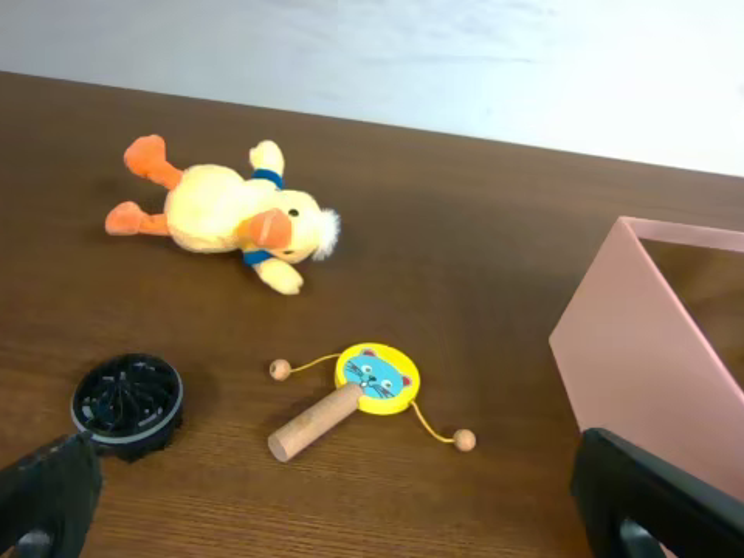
Question: Scanning the image from right to left, is the wooden handle passed before the black wheel?
Answer: yes

Question: Suppose the wooden handle is moved to where the black wheel now sits. Which way does it go in the image, right or left?
Answer: left

Question: From the camera's view, is it false that the yellow plush duck is to the right of the gripper?
Answer: yes

Question: Relative to the yellow plush duck, is the camera's pointing error a leftward one?
Answer: no

